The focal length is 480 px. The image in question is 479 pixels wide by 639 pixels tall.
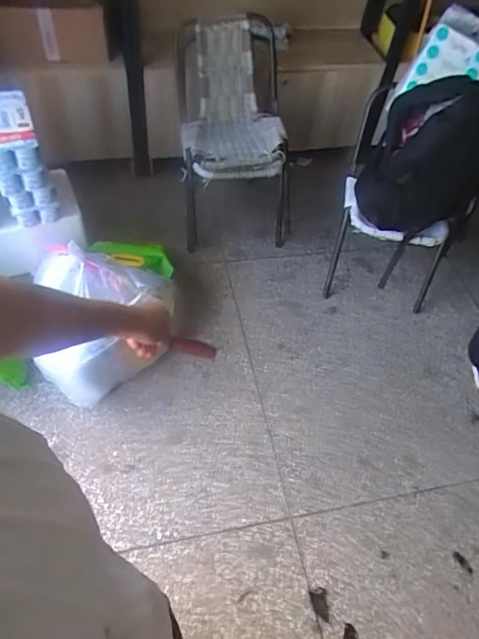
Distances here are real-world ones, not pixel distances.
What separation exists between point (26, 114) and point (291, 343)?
1005mm

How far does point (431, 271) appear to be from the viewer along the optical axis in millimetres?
1786

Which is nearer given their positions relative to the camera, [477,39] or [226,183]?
[477,39]

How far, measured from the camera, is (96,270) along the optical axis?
1.27 m

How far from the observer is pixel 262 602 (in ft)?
3.83

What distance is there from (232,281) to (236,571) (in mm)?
899

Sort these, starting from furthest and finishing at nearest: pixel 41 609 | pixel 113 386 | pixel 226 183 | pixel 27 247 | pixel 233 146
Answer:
pixel 226 183
pixel 233 146
pixel 113 386
pixel 27 247
pixel 41 609

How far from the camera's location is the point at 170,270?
1423 mm

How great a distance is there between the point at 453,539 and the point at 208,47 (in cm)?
160.6

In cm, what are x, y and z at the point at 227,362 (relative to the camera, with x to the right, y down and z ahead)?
(-3.7, 13.6, 154.7)

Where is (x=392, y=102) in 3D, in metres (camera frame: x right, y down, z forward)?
(0.496, -0.704, 1.575)

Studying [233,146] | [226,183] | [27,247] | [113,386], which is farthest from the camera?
[226,183]

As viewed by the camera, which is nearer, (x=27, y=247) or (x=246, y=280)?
(x=27, y=247)

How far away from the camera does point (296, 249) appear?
1.77 m

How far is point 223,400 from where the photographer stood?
4.841 ft

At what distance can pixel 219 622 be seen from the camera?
3.737ft

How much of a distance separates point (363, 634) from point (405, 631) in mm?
103

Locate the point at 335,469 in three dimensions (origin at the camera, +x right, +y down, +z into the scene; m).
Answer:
(0.271, 0.422, 1.367)

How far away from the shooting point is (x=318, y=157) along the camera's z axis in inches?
74.68

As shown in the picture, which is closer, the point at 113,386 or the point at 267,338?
the point at 113,386

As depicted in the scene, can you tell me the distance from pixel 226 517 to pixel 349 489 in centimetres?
35.0

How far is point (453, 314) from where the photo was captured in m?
1.74

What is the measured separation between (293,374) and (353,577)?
1.943 ft
